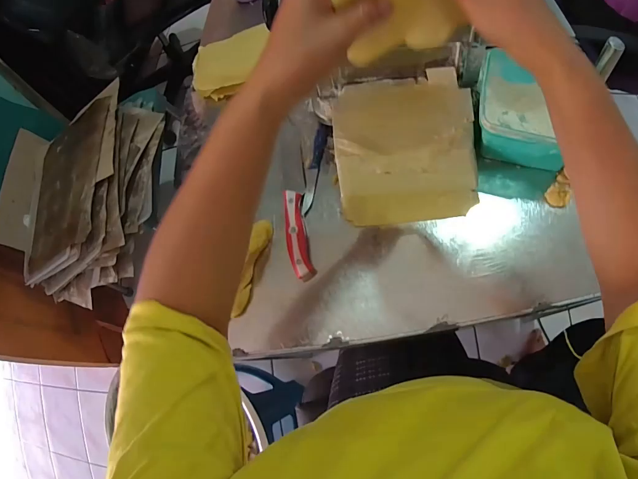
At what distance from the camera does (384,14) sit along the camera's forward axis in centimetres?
24.9

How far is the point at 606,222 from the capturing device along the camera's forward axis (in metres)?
0.211

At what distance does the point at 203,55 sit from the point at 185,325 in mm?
488

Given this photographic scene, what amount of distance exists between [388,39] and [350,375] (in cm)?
43.0

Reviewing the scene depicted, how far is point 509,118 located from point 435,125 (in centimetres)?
13.5

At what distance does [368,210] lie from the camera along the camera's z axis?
0.467 meters

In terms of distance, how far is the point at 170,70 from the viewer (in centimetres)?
147.6

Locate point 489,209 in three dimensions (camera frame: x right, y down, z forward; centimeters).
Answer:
(77.2, -14.2, 159.6)

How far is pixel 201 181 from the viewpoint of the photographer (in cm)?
25.7

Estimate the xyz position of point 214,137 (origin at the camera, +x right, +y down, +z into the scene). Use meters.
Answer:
(-0.076, -0.070, 0.255)

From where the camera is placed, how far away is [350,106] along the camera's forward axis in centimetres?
45.5

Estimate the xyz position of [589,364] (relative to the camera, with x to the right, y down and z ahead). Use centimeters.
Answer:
(21.6, 10.5, 23.9)

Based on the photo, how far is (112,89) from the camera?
2.572 feet

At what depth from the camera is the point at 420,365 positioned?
0.512m

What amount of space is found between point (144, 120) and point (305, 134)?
550mm

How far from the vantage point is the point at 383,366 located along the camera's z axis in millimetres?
503
